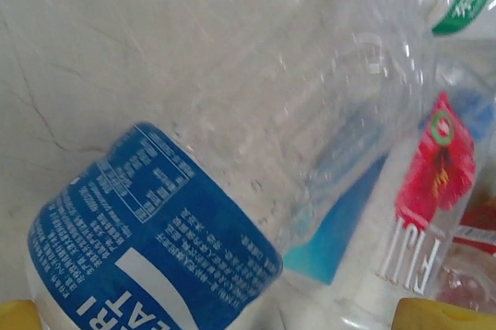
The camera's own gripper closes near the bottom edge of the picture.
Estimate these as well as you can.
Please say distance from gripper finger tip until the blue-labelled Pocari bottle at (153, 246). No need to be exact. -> approximately 1 in
